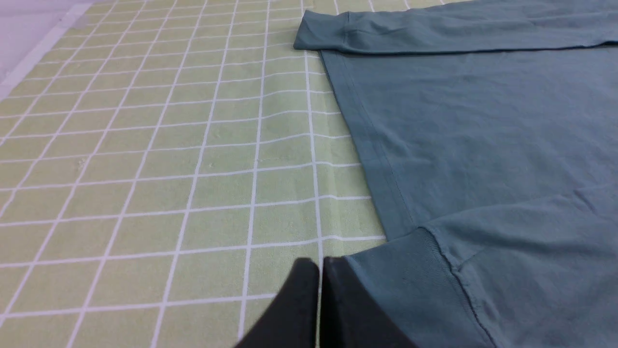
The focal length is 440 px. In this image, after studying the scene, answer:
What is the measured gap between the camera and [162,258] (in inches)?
11.32

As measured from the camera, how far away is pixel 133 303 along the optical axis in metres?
0.263

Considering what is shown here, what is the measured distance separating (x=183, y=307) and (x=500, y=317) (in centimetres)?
18.0

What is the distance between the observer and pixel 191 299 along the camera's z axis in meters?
0.262

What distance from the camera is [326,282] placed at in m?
0.101

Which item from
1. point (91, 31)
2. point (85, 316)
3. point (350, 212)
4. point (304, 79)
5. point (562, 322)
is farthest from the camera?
point (91, 31)

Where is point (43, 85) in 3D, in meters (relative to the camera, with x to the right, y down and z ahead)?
(-0.298, -0.105, 0.488)

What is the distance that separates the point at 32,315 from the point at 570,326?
12.06 inches

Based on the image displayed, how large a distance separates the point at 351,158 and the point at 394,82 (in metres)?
0.128

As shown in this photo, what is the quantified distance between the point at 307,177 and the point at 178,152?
120 mm

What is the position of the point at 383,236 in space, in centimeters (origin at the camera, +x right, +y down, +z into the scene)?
(4.8, 3.7, 28.9)

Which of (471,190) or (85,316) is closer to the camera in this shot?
(85,316)

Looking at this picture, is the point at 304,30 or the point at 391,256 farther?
the point at 304,30

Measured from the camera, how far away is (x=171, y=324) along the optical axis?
0.823ft

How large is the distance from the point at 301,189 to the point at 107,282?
0.471 ft

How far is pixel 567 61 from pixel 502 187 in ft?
0.725

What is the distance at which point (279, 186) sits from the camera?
1.095 feet

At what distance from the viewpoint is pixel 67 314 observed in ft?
0.854

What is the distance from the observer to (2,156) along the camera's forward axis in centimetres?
39.0

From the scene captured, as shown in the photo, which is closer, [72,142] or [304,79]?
[72,142]

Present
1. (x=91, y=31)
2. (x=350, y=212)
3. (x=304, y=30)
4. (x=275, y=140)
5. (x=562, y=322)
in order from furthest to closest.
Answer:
(x=91, y=31) > (x=304, y=30) > (x=275, y=140) > (x=350, y=212) > (x=562, y=322)

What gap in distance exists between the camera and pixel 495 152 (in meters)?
0.347

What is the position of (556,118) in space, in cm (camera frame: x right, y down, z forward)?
(21.1, -5.2, 37.6)
